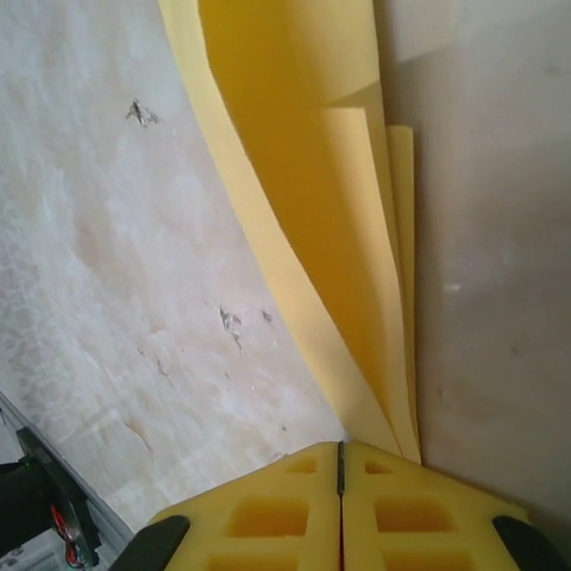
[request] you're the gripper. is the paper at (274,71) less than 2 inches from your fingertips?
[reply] Nope.
